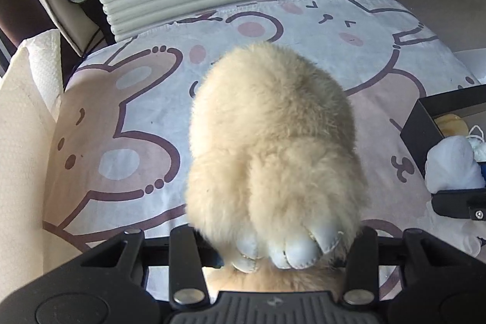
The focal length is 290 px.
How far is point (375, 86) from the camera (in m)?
0.398
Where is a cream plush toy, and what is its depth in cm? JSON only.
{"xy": [275, 181], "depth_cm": 9.4}
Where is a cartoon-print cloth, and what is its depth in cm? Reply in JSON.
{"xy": [121, 157], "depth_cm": 34.4}
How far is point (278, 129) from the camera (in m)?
0.106
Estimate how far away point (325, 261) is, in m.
0.089
